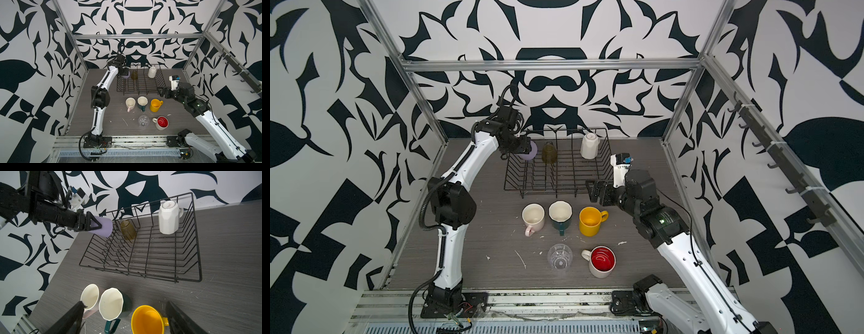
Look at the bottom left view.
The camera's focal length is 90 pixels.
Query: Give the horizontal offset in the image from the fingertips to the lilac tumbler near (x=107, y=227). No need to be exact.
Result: 78 millimetres to the left
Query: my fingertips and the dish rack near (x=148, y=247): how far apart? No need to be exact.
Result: 377 millimetres
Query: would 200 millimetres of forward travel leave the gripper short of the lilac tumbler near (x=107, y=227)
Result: Yep
